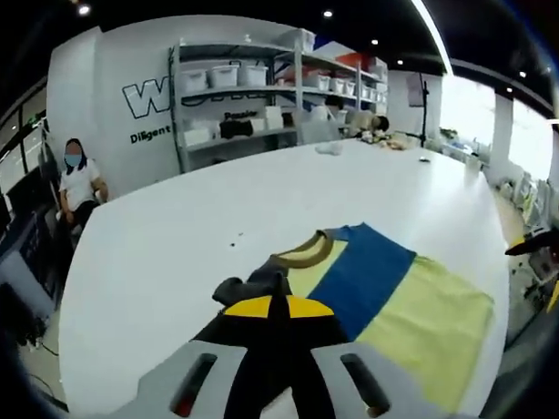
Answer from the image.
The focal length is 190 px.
Camera distance of pixel (x=305, y=250) in centimetres? Answer: Around 35.4 centimeters
Is pixel (x=331, y=127) further back in the scene than pixel (x=287, y=303)? True or false? Answer: True
Range to pixel (x=268, y=161) in centimetres? Answer: Around 88.2 centimeters
What's the distance from my viewpoint to pixel (x=166, y=127) in centimetres? Answer: Around 190.8 centimeters
